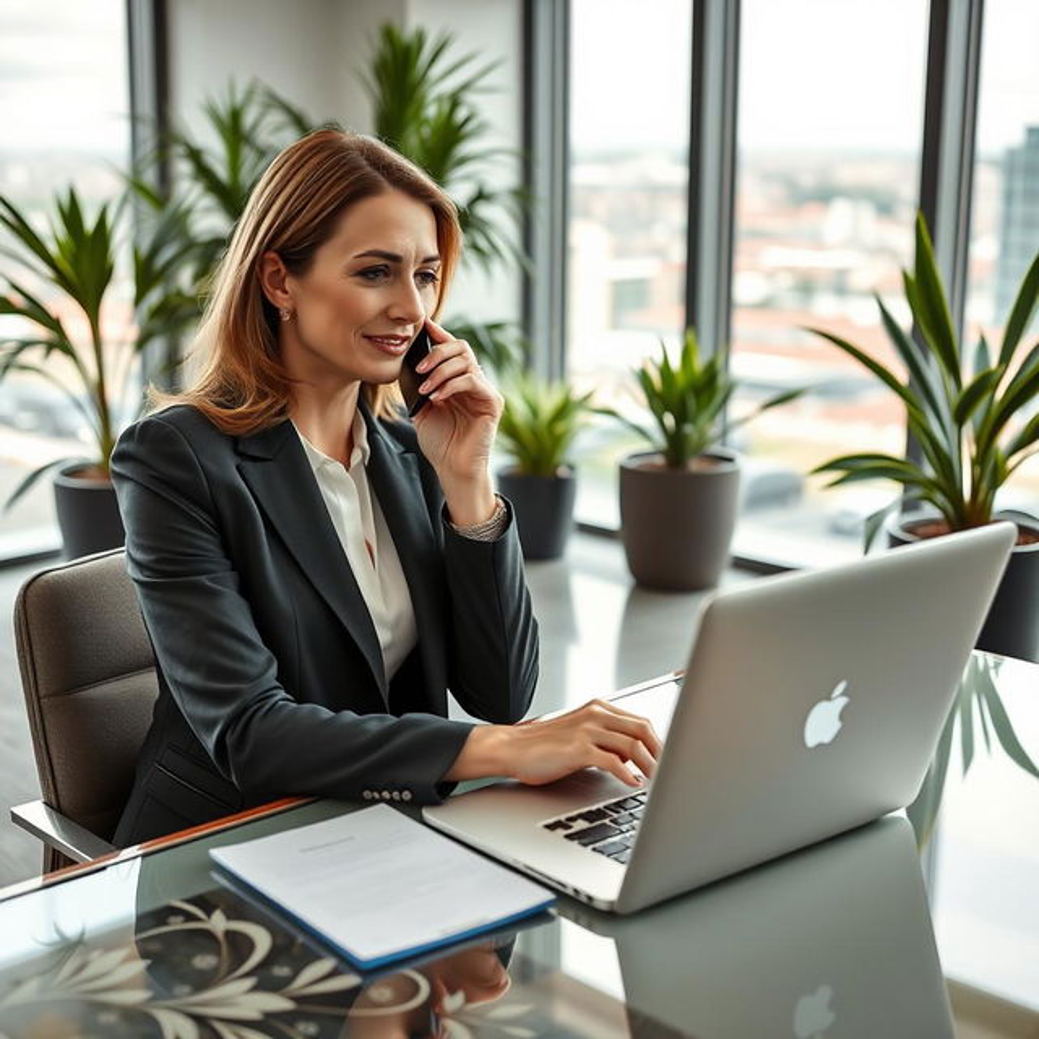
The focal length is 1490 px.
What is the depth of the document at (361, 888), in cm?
131.9
